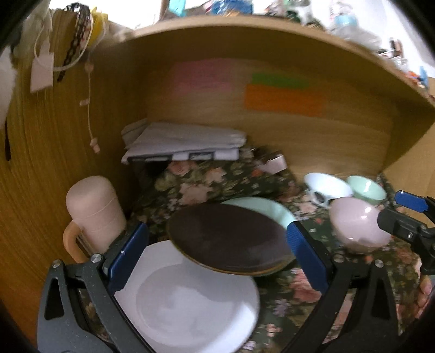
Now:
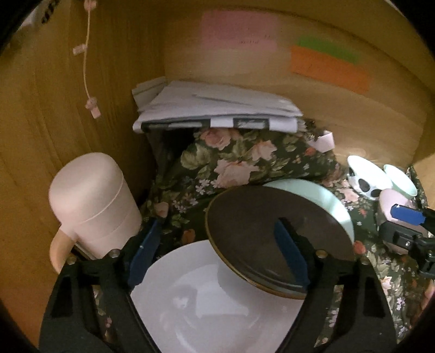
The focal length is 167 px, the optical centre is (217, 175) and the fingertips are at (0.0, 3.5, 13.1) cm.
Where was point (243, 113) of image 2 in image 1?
[195, 149]
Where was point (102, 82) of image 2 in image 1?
[101, 127]
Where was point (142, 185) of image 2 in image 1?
[129, 201]
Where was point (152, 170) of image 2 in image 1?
[137, 192]
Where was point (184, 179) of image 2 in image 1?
[159, 198]
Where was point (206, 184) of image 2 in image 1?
[174, 202]
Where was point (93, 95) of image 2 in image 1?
[94, 136]
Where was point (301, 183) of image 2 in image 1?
[256, 200]
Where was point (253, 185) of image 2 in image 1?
[210, 203]
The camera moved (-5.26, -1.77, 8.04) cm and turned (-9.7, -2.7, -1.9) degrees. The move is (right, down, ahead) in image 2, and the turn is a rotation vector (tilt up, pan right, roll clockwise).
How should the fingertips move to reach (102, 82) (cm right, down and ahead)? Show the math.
In image 1: (101, 127)
Lens distortion: too large to triangulate
Depth ~ 14.5 cm
Right of the camera ~ -14.0 cm
Down from the camera ~ -11.4 cm
From the fingertips = (right, down, depth) - fingertips = (-14.0, -11.4, 14.5) - (0.0, 3.5, 13.1) = (-14.0, -14.9, 1.4) cm
If I closed now, would that point be between the fingertips? no
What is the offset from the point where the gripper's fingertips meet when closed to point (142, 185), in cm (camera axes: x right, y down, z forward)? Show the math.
In image 1: (129, 201)
Lens distortion: too large to triangulate
Depth ~ 26.3 cm
Right of the camera ~ -12.6 cm
Down from the camera ~ 1.8 cm
From the fingertips = (right, down, depth) - fingertips = (-12.6, 1.8, 26.3) - (0.0, 3.5, 13.1) = (-12.6, -1.7, 13.2) cm
If I closed now, would that point be between the fingertips? no
